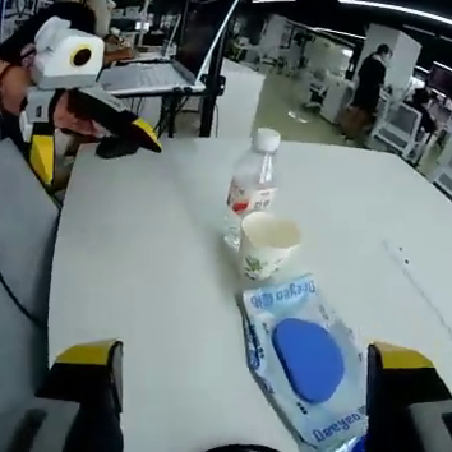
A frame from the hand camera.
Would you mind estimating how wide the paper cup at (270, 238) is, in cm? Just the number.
6.9
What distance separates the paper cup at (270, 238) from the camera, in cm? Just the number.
31.9
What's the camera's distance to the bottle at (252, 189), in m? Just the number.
0.334
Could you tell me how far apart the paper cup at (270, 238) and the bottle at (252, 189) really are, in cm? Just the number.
6.5
